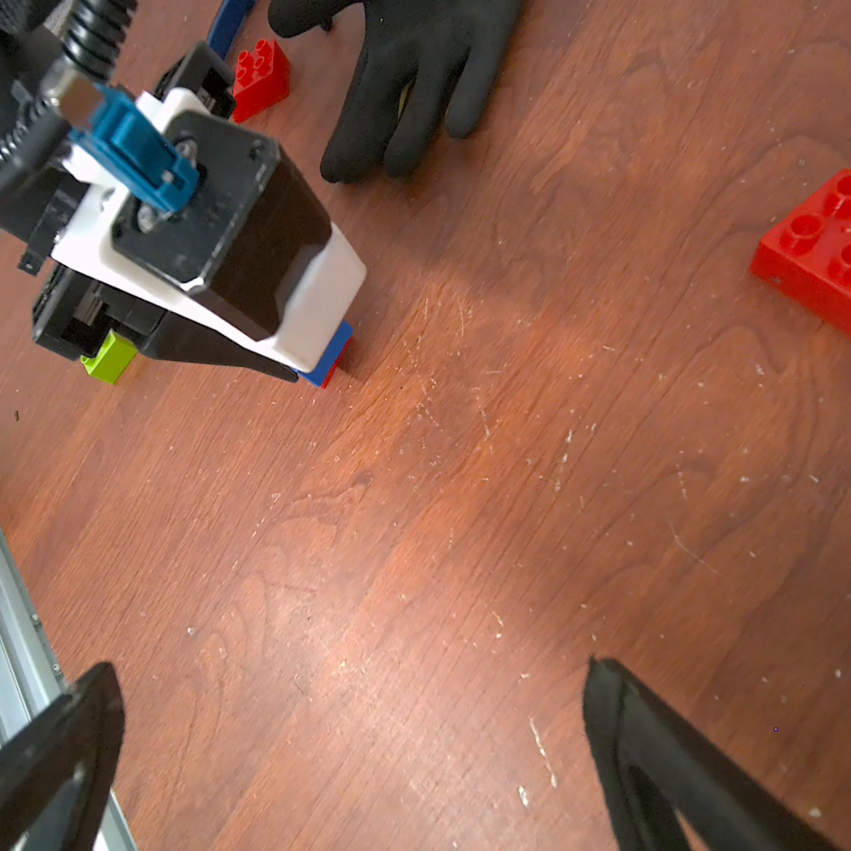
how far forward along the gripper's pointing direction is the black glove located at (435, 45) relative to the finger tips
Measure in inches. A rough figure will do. 10 inches
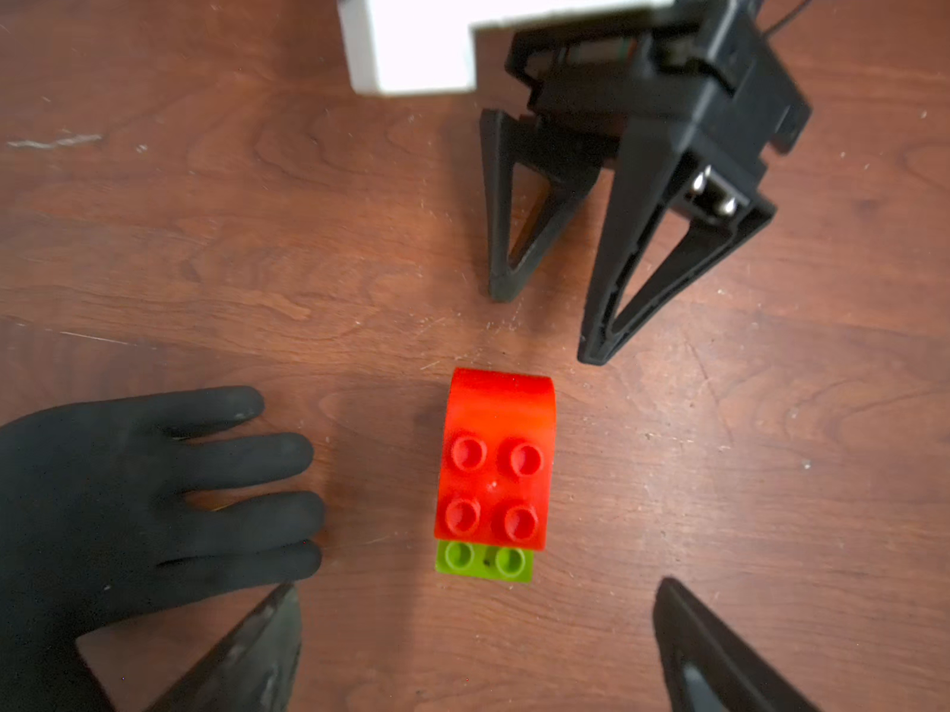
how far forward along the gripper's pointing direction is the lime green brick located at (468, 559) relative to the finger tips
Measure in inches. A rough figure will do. 1 inch
